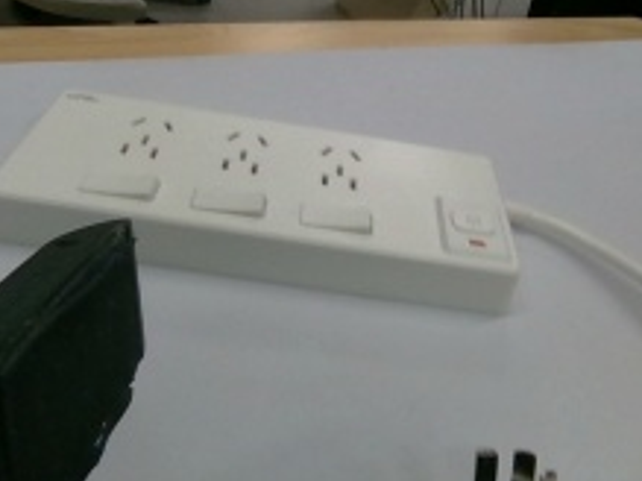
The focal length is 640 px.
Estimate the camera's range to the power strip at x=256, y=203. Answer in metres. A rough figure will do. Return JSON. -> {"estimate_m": 0.26}
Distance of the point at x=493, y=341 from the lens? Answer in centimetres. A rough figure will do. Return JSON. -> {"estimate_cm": 26}
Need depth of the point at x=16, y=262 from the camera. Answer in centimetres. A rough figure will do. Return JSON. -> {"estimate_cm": 25}
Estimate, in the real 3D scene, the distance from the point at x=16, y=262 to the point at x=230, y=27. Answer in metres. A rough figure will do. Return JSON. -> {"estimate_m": 0.31}
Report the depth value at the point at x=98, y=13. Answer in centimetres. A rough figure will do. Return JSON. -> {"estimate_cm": 170}
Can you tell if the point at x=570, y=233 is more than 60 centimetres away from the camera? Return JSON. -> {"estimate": false}
